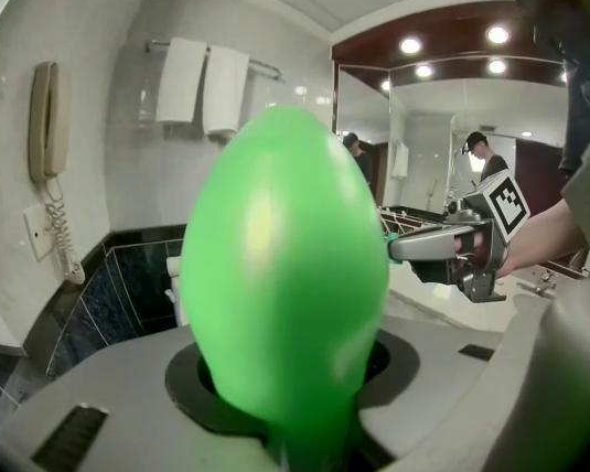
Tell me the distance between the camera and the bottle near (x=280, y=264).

4.9 centimetres

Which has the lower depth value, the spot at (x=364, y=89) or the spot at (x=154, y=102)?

the spot at (x=154, y=102)

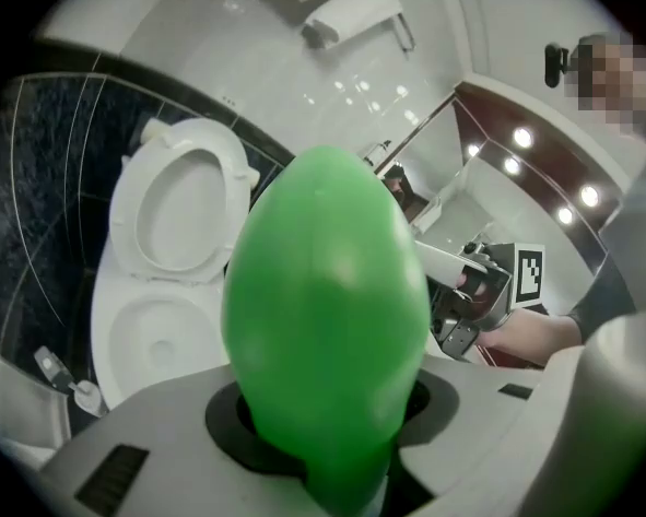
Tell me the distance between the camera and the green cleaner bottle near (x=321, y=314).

5.2 centimetres

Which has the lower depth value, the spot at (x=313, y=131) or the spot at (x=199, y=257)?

the spot at (x=199, y=257)

